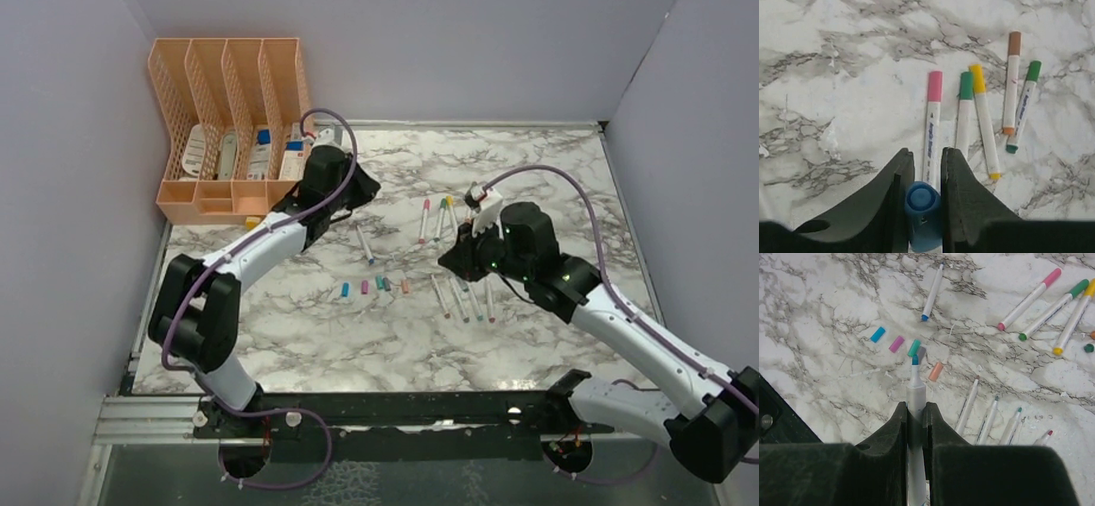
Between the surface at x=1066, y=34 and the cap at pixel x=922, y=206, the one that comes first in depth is the cap at pixel x=922, y=206.
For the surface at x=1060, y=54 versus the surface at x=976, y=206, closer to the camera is the surface at x=976, y=206.
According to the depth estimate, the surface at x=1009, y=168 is 414 mm from the camera.
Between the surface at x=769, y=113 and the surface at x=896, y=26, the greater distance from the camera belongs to the surface at x=896, y=26.
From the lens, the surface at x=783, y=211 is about 275 mm away.
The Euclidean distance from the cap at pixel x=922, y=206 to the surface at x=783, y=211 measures 191 mm.
